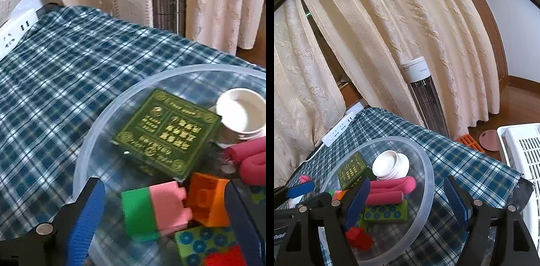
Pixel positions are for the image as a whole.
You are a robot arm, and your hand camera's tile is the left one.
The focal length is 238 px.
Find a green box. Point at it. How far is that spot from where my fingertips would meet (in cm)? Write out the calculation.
Where the fingertips would meet: pixel (162, 181), depth ≈ 13.1 cm
Green box: pixel (168, 132), depth ≈ 18.1 cm
Forward = object depth − fingertip depth = 18.1 − 13.1 = 5.0 cm
Right of the fingertips ≈ 0.5 cm
Down from the fingertips ≈ -2.5 cm
Straight-line distance = √(forward² + right² + down²) = √(5.0² + 0.5² + (-2.5)²) = 5.6 cm
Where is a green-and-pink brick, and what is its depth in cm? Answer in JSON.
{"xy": [155, 211], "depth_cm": 14.6}
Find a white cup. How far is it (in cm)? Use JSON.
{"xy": [245, 116], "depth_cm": 21.5}
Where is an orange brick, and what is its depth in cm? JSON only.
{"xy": [207, 202], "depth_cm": 14.9}
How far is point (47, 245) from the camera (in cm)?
6.6
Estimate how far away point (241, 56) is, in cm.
145.5
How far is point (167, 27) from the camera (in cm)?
62.8
